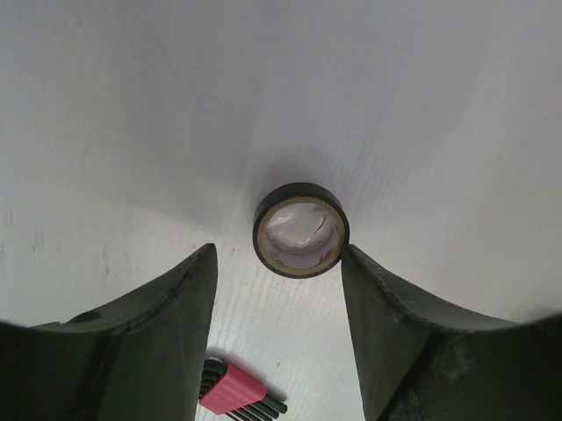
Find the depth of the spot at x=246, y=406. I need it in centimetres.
20.3 centimetres

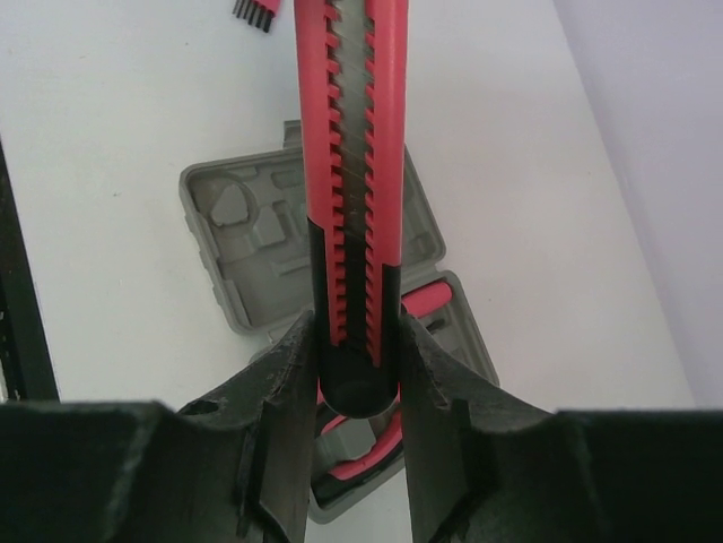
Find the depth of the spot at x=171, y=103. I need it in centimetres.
31.8 centimetres

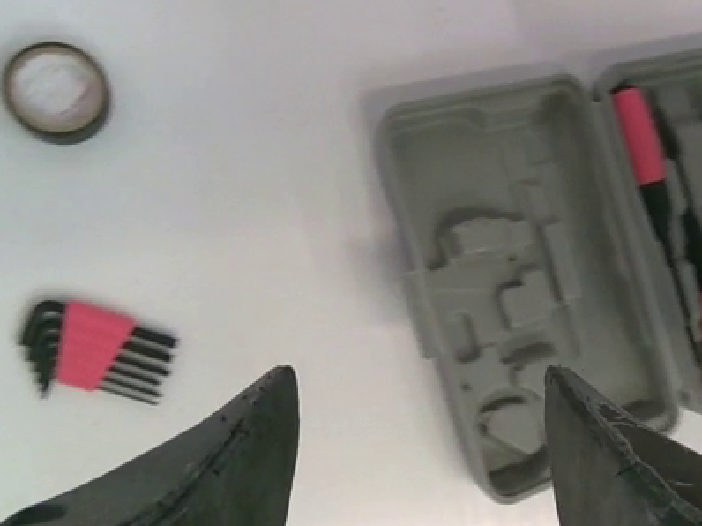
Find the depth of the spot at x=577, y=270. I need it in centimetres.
36.3 centimetres

